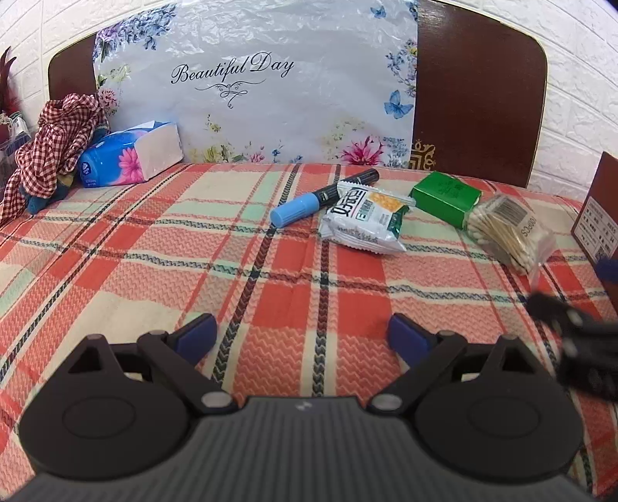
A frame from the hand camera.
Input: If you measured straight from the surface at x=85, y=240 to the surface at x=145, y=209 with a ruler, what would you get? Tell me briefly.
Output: The surface at x=145, y=209 lies at a distance from the surface at x=85, y=240 of about 7.0 cm.
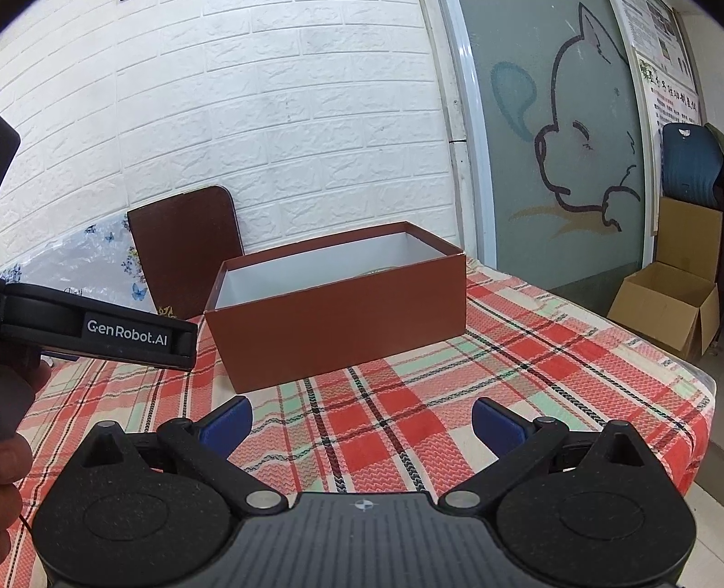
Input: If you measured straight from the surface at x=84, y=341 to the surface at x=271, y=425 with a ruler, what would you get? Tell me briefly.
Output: The surface at x=271, y=425 lies at a distance from the surface at x=84, y=341 of about 22.1 cm.
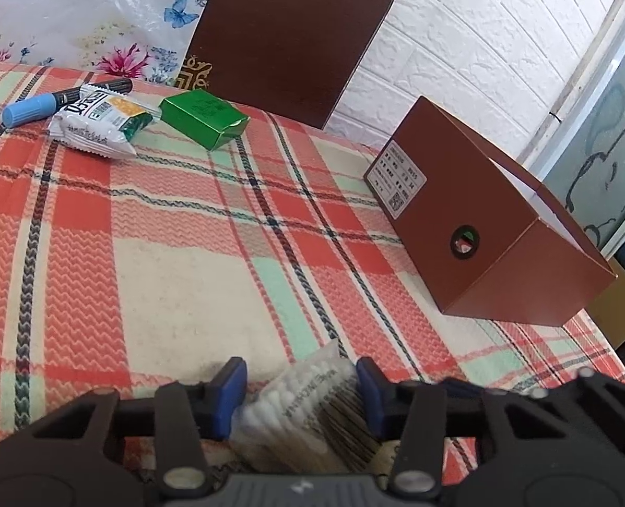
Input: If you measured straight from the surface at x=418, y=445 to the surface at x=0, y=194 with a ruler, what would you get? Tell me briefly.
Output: The surface at x=0, y=194 lies at a distance from the surface at x=418, y=445 of about 21.1 cm.
